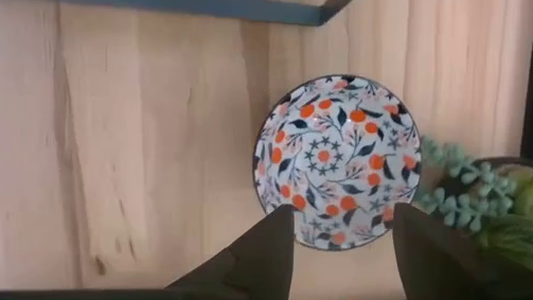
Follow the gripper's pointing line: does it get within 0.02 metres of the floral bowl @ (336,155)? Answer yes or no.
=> No.
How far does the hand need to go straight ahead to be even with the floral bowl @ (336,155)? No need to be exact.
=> 0.17 metres in the pointing direction.
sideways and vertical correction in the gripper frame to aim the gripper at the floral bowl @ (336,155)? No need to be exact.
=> It's 0.01 metres to the right and 0.04 metres down in the gripper's frame.
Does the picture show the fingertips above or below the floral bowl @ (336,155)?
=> In the picture, the fingertips are below the floral bowl @ (336,155).
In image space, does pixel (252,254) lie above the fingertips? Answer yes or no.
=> No.
